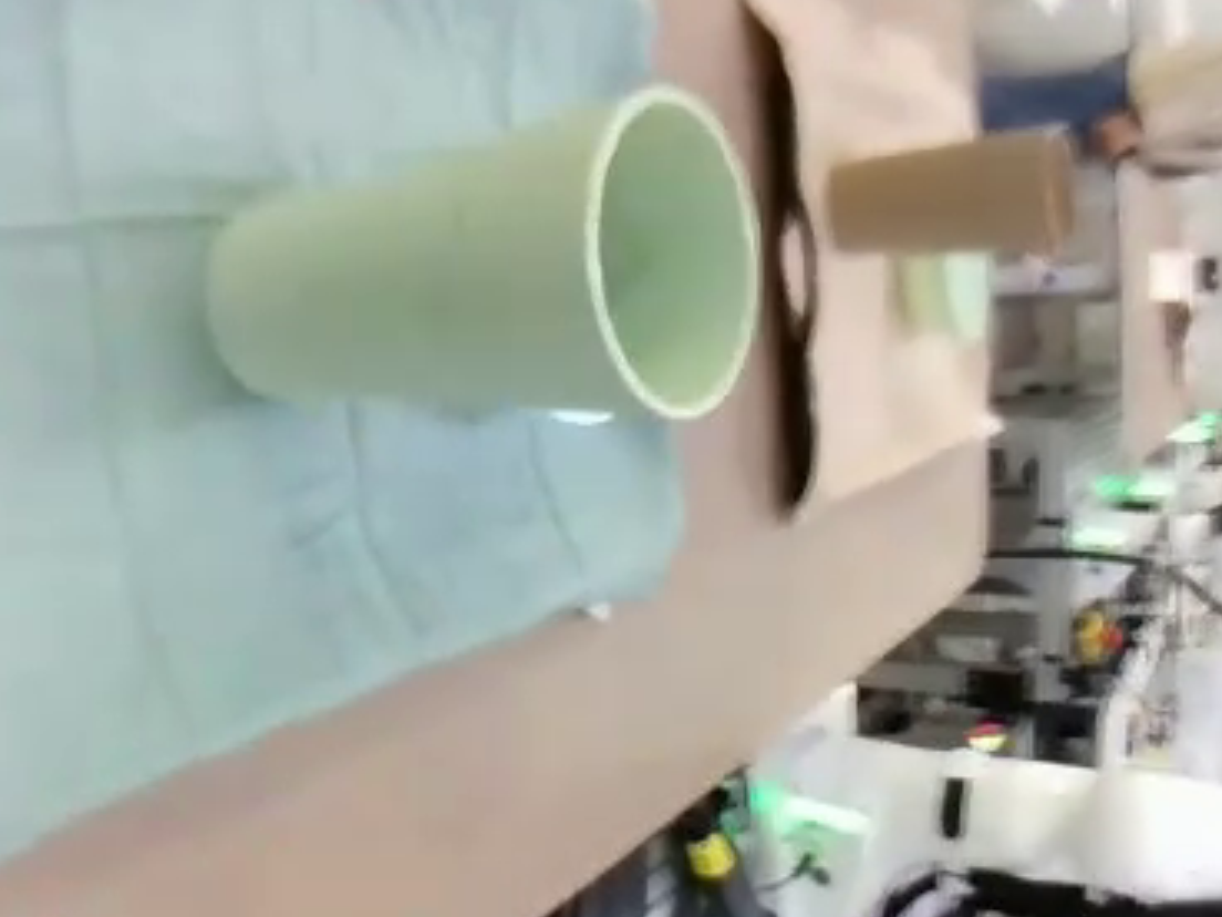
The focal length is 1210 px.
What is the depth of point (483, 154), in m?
0.29
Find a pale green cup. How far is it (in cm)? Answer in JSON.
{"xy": [493, 257], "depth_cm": 28.7}
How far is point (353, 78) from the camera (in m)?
0.40
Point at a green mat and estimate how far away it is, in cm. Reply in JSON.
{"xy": [111, 476], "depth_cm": 33.5}
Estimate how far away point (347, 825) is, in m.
0.45
